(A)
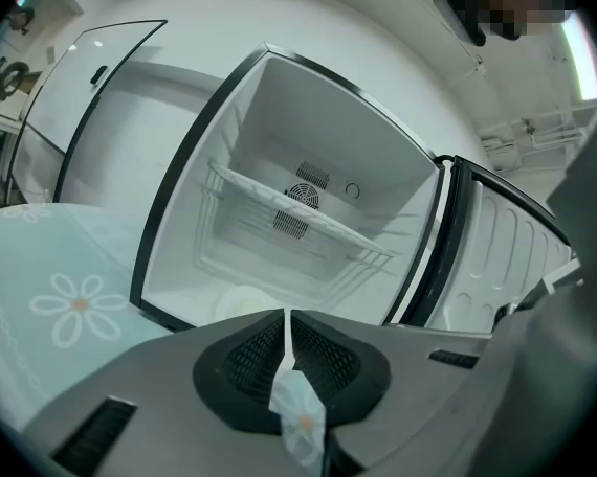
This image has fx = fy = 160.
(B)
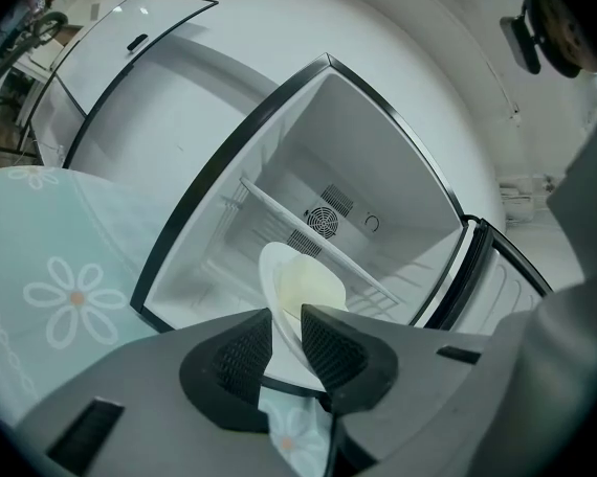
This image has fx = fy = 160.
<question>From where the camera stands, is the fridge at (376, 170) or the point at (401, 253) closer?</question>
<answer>The fridge at (376, 170), it seems.</answer>
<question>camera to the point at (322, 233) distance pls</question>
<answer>Roughly 0.397m from the viewpoint.</answer>
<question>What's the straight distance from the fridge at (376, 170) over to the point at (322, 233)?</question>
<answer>They're about 0.191m apart.</answer>
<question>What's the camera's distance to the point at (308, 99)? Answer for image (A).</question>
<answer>Estimated at 0.220m.</answer>
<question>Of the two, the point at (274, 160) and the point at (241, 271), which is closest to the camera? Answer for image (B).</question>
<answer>The point at (274, 160) is nearer the lens.</answer>
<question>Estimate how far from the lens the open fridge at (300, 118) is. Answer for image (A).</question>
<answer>The open fridge at (300, 118) sits about 0.277m away.</answer>
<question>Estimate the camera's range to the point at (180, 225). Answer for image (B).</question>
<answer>Roughly 0.150m from the viewpoint.</answer>
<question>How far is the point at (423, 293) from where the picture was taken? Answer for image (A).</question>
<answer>Depth: 0.211m.</answer>
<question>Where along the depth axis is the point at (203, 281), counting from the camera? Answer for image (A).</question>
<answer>Estimated at 0.280m.</answer>
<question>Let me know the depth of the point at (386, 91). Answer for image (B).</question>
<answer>Depth: 0.661m.</answer>
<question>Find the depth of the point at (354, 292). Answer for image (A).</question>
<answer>The camera is 0.345m from the point at (354, 292).</answer>
